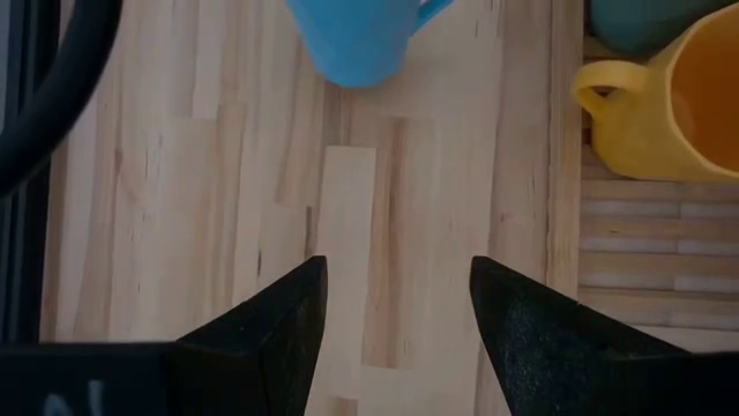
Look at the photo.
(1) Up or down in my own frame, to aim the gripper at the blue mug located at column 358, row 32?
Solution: Move the gripper up.
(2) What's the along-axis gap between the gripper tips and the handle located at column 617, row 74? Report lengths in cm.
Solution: 11.6 cm along the approach axis.
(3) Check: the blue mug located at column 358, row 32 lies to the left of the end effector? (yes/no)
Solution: Yes
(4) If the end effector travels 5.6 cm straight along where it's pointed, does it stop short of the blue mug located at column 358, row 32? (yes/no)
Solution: Yes
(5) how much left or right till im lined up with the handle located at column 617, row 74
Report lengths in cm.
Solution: Looks like 12.1 cm to the right.
